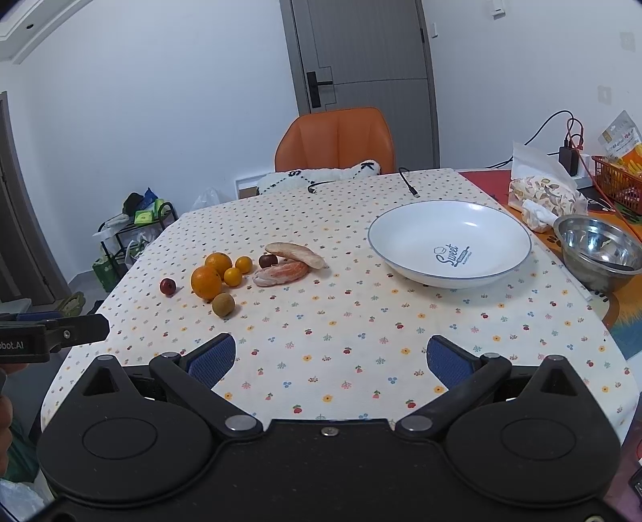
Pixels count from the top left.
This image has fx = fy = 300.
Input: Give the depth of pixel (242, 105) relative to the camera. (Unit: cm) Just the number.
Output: 162
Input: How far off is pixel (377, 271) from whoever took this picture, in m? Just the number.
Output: 0.36
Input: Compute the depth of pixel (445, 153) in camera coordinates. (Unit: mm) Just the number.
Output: 1724
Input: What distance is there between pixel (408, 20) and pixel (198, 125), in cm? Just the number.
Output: 151
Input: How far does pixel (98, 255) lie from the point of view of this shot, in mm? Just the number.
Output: 2023
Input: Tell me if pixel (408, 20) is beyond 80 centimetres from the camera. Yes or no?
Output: Yes.
